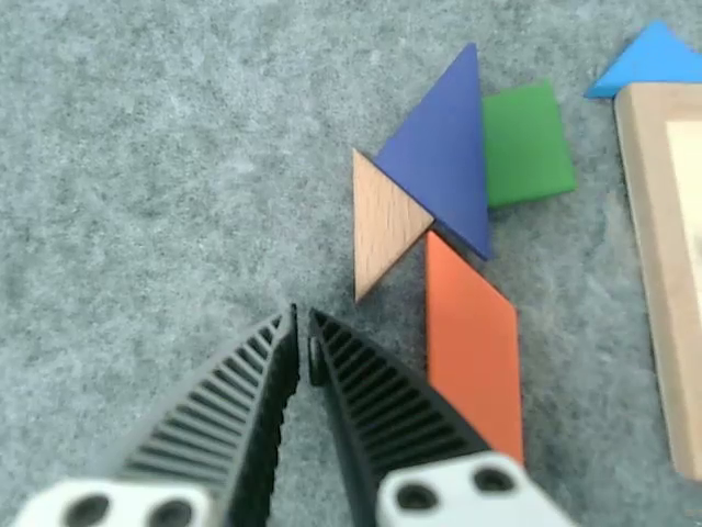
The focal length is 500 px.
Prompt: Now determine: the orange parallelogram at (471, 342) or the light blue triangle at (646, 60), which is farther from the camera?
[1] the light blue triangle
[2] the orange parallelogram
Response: 1

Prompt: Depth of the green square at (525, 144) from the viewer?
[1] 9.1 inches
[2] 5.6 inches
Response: 2

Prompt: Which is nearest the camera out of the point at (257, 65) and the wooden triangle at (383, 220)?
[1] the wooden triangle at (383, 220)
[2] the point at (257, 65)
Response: 1

